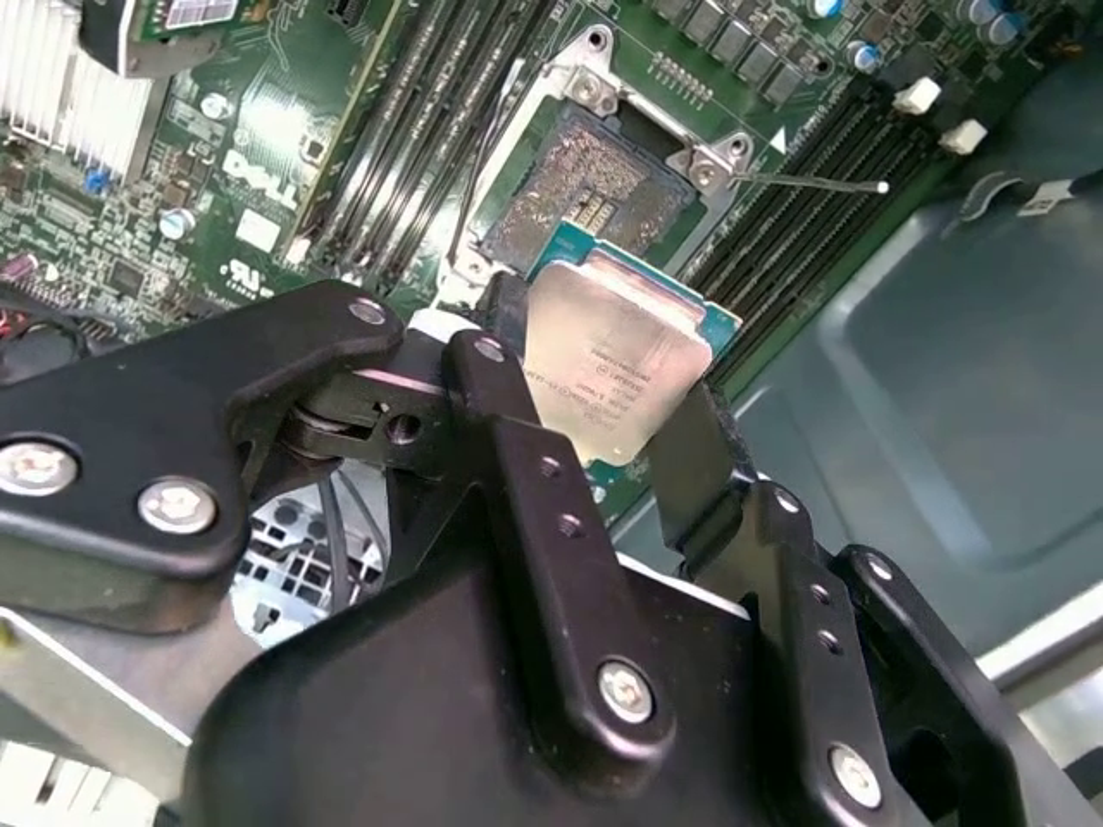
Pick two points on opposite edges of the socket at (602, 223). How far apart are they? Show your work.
Physical size ≈ 5.7 cm
Edges: (524, 176), (665, 262)
Size in pixels = √((665 - 524)² + (262 - 176)²) = 165 px
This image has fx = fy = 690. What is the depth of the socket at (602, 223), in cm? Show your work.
Distance = focal length · physical size / size in pixels = 690 · 5.7 / 165 = 23.8 cm
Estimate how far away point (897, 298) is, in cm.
22.4
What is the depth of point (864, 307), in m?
0.237
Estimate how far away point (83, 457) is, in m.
0.060
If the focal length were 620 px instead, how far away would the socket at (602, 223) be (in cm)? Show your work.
Distance = focal length · physical size / size in pixels = 620 · 5.7 / 165 = 21.4 cm
